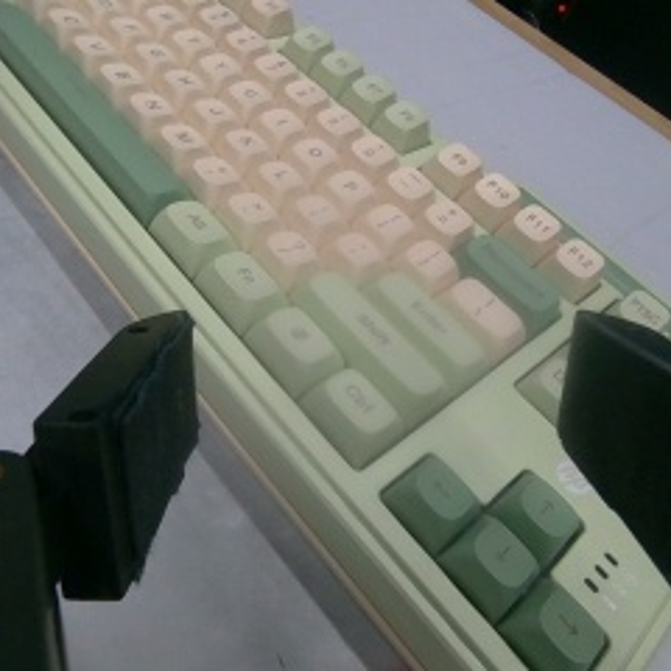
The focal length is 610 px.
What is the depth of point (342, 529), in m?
0.14
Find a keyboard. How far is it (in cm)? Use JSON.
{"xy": [272, 205], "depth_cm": 19.4}
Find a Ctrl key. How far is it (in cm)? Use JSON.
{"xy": [348, 406], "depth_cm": 14.9}
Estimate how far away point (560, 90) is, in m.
0.40
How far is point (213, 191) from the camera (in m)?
0.18
